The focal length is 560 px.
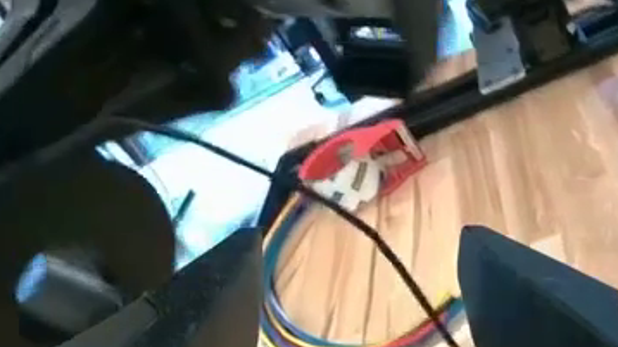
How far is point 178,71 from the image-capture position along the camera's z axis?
0.163 metres

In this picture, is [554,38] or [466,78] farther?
[466,78]

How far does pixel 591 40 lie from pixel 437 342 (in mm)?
366

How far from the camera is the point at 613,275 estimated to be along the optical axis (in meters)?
0.380

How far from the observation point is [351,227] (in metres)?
0.604

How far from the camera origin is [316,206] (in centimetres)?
67.7

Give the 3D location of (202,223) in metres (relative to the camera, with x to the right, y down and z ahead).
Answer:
(-0.563, 0.265, 2.959)

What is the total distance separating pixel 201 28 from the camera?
153 millimetres

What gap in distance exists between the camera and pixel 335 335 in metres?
0.490

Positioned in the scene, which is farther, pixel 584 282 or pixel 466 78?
pixel 466 78

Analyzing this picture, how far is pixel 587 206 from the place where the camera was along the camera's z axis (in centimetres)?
43.8

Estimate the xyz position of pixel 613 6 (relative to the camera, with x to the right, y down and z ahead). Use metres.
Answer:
(0.320, -0.176, 0.584)

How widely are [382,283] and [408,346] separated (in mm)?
87

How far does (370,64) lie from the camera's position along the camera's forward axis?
0.153 metres

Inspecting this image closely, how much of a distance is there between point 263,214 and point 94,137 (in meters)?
0.561

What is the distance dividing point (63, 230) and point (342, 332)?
1.238 feet

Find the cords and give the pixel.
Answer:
(390, 254)

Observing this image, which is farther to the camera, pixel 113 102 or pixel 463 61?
pixel 463 61
